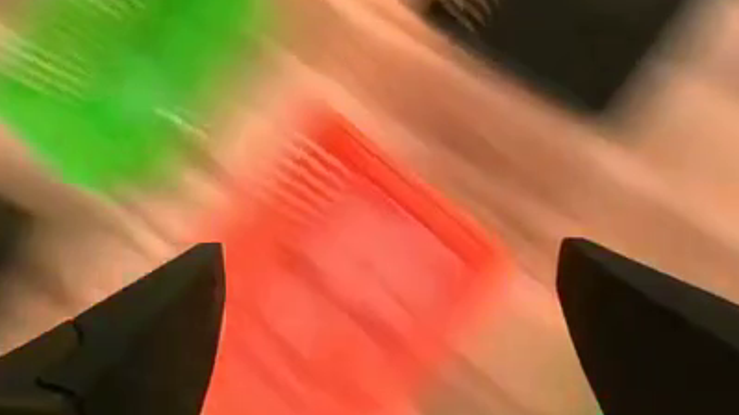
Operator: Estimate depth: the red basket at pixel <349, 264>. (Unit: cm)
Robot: 32 cm
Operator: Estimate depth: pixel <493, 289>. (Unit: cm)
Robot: 30 cm
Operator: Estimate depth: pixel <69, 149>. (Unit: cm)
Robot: 36 cm
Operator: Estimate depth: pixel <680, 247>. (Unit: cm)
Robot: 29 cm
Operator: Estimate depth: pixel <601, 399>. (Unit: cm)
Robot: 10 cm
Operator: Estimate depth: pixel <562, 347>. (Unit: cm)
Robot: 30 cm
